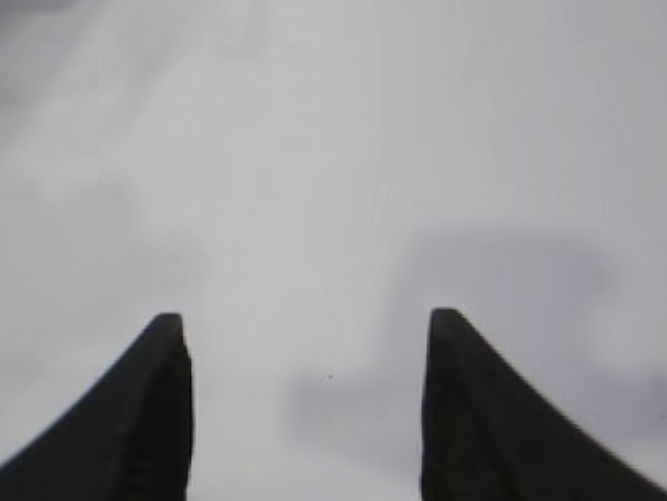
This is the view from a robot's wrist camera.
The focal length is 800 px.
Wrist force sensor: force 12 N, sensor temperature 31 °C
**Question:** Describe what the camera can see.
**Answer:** Two dark gripper fingers reach in from the bottom of the view, with an open gap between them. Behind them is a pale, mostly bare surface with soft grey shadows and a tiny dark speck.

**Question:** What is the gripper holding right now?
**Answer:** Nothing, it's empty.

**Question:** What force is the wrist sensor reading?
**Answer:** The wrist sensor is reading a force of 12 N.

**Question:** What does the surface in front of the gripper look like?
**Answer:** It is a plain, pale grey-white surface with soft shadows on it.

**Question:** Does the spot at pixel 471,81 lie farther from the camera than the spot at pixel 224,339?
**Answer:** yes

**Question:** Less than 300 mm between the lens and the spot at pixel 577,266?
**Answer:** no

